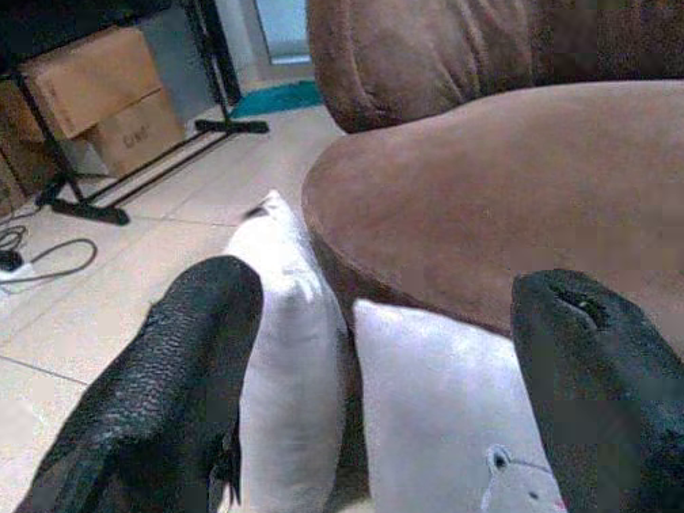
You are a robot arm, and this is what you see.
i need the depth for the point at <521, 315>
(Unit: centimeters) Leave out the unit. 9.9
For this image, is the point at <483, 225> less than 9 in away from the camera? No
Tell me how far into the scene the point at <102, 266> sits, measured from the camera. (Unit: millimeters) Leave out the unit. 1426
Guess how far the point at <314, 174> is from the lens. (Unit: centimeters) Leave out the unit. 73.0
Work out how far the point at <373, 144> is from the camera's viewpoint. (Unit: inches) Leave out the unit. 28.3
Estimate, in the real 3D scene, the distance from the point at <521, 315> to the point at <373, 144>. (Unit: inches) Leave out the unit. 25.2
